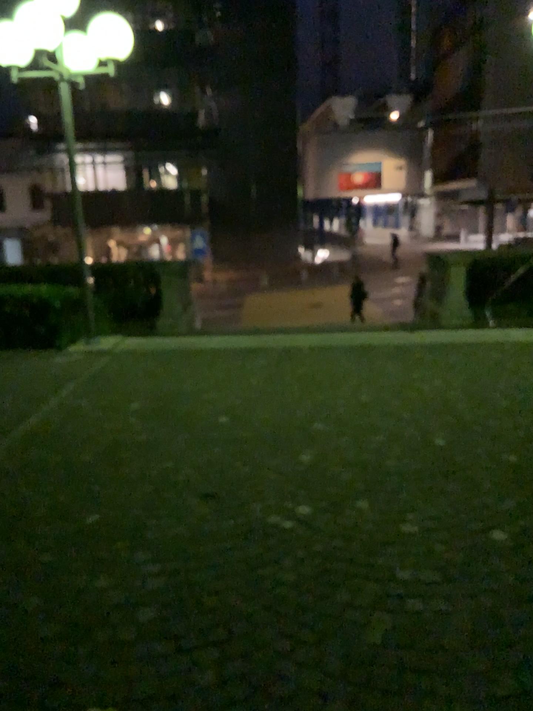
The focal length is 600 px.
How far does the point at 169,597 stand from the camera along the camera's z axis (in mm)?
2496

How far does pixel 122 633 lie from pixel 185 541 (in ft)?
2.17

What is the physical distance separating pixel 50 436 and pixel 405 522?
2.68m

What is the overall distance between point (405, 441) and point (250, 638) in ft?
7.24

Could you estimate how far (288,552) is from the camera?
2.79m

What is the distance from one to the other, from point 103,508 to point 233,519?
74 centimetres

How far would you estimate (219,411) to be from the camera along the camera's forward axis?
494cm

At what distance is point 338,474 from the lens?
364 centimetres

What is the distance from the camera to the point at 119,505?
10.9ft

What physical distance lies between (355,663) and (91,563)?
51.2 inches

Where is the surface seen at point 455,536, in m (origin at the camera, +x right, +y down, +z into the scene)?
(0.91, 0.90, 2.90)

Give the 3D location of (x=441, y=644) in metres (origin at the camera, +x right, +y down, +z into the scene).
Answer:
(0.63, 1.07, 2.17)

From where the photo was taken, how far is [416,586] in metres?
2.51

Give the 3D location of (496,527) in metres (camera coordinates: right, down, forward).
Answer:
(1.14, 0.88, 2.96)

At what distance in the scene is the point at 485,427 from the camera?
14.3ft

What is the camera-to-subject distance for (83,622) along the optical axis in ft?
7.76

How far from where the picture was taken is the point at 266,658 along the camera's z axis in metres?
2.12
